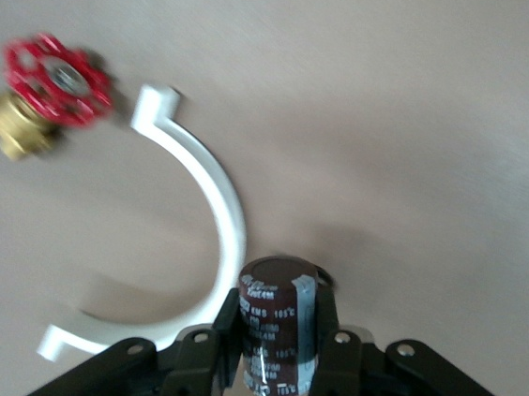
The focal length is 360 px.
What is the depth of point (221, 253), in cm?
24.2
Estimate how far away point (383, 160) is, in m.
0.22
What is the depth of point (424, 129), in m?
0.21
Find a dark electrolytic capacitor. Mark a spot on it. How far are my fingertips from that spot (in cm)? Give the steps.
Where the fingertips would meet: at (280, 321), depth ≈ 16.4 cm
Dark electrolytic capacitor: at (278, 284), depth ≈ 13.0 cm
Ahead = object depth - fingertip depth = 13.0 - 16.4 = -3.4 cm
Right of the fingertips ≈ 0.1 cm
Down from the fingertips ≈ -2.7 cm
Total distance = √(ahead² + right² + down²) = √((-3.4)² + 0.1² + (-2.7)²) = 4.3 cm
